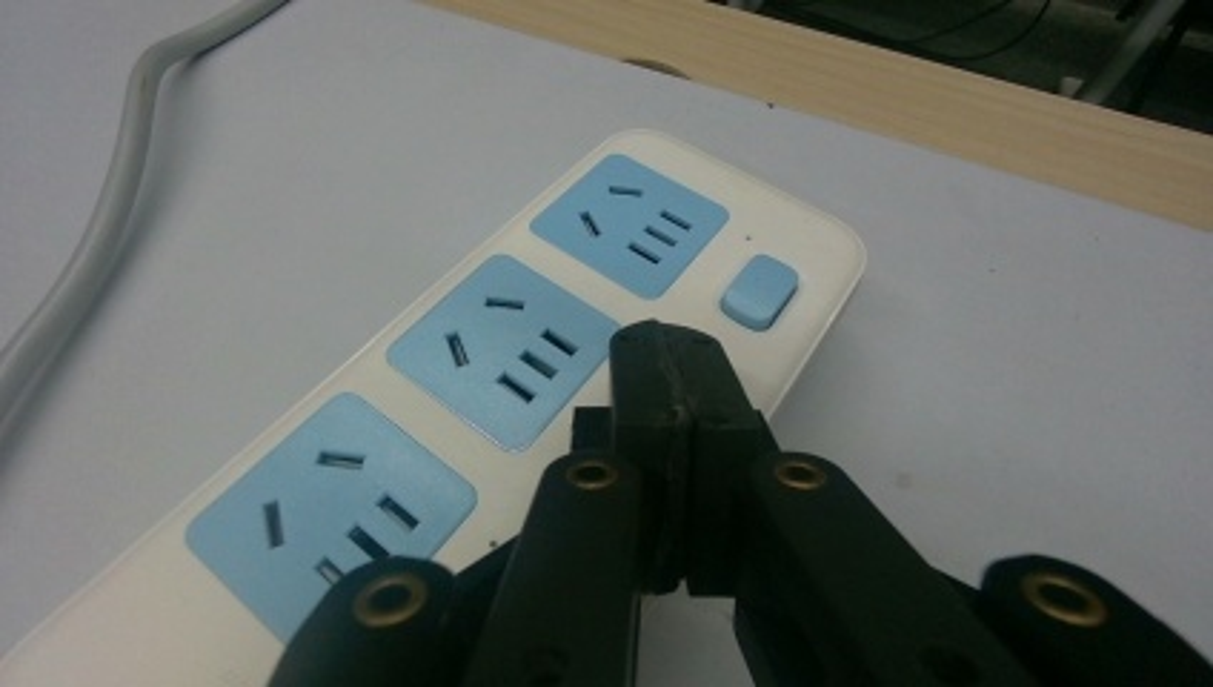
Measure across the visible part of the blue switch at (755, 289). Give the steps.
Actual size ≈ 1.2 cm
Edges: (735, 276), (783, 307)
Size in pixels = sqrt((783 - 735)^2 + (307 - 276)^2) = 57 px
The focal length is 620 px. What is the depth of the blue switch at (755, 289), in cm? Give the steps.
Distance = focal length * actual size / size in pixels = 620 * 1.2 / 57 = 13.1 cm
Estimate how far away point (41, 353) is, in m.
0.143
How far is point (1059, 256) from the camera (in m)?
0.181
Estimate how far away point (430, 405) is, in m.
0.112
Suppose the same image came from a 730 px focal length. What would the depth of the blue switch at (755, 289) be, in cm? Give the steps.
Distance = focal length * actual size / size in pixels = 730 * 1.2 / 57 = 15.4 cm
